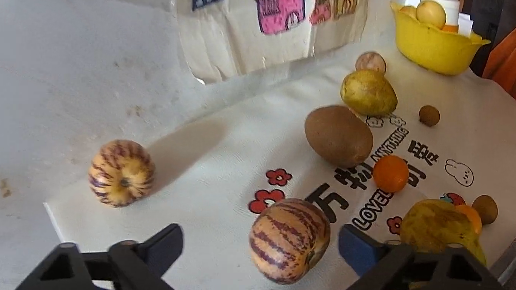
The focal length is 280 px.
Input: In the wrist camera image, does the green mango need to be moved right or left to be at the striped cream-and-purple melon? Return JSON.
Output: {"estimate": "left"}
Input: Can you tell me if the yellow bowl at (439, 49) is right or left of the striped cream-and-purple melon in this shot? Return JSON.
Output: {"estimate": "right"}
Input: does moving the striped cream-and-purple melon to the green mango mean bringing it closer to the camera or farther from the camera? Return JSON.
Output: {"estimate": "farther"}
